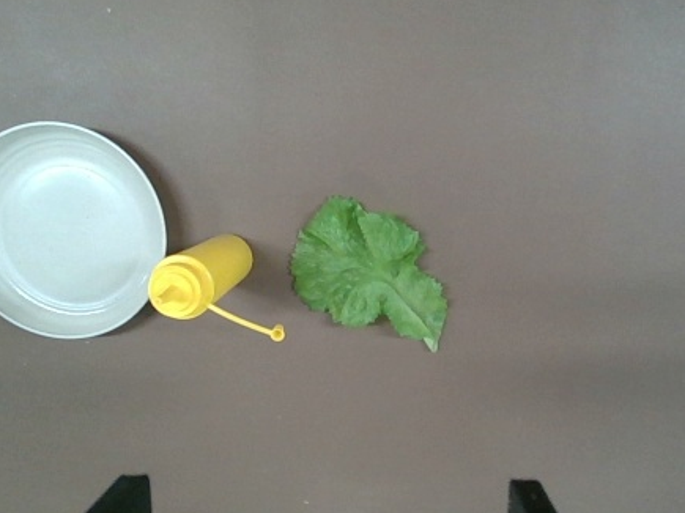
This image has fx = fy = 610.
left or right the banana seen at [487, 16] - Not found
